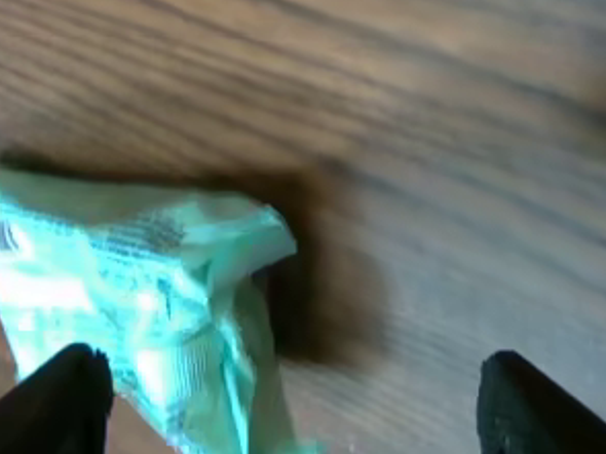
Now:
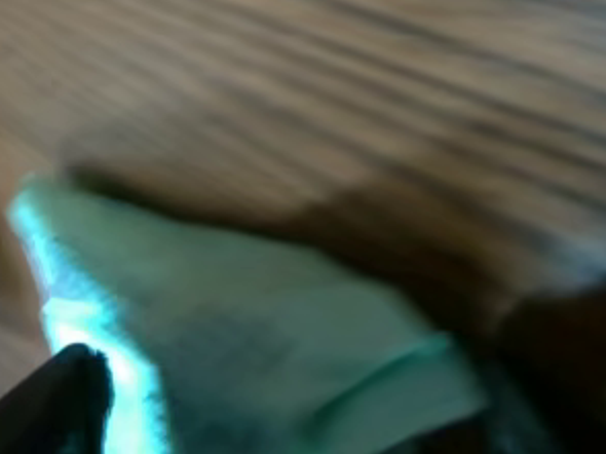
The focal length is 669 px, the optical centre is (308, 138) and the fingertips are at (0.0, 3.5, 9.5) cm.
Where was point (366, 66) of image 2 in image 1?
[228, 64]
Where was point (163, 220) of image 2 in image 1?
[81, 185]
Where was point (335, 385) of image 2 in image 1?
[210, 252]
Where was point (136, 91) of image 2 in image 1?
[58, 89]
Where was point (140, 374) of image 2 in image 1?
[73, 283]
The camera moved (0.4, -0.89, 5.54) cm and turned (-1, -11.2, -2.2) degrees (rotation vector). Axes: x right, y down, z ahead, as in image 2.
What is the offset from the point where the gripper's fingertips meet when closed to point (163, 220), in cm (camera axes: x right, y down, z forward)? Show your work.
Match in image 1: (81, 185)
Lens distortion: small
Without the rotation = (81, 185) rotated by (1, 11.2, 2.2) degrees = (218, 165)
Parallax in x = 218 − 163 = 55 px
Pixels from centre = 218 − 308 = -90 px
Depth = (focal length × move right − pixels from centre × move ahead) / parallax = (669 × 0.4 − (-90) × 5.54) / 55 = (267.6 − (-498.6)) / 55 = 766.2 / 55 = 13.9 cm
Right of the camera = (x − centre x) × depth / focal length = (163 − 308) × 13.9 / 669 = -3.0 cm
Down from the camera = (y − centre y) × depth / focal length = (220 − 138) × 13.9 / 669 = 1.7 cm
Offset = (right, down, depth) − fingertips = (-3.0, 1.7, 13.9) − (0.0, 3.5, 9.5) = (-3.0, -1.8, 4.4) cm
Between the fingers? no
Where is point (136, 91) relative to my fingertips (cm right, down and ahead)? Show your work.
Match in image 1: (58, 89)
Lens distortion: small
Without the rotation = (58, 89) rotated by (1, 11.2, 2.2) degrees = (200, 73)
Parallax in x = 200 − 136 = 64 px
Pixels from centre = 200 − 308 = -108 px
Depth = (focal length × move right − pixels from centre × move ahead) / parallax = (669 × 0.4 − (-108) × 5.54) / 64 = (267.6 − (-598.32)) / 64 = 865.92 / 64 = 13.5 cm
Right of the camera = (x − centre x) × depth / focal length = (136 − 308) × 13.5 / 669 = -3.5 cm
Down from the camera = (y − centre y) × depth / focal length = (91 − 138) × 13.5 / 669 = -0.9 cm
Offset = (right, down, depth) − fingertips = (-3.5, -0.9, 13.5) − (0.0, 3.5, 9.5) = (-3.5, -4.4, 4.0) cm
Between the fingers? no
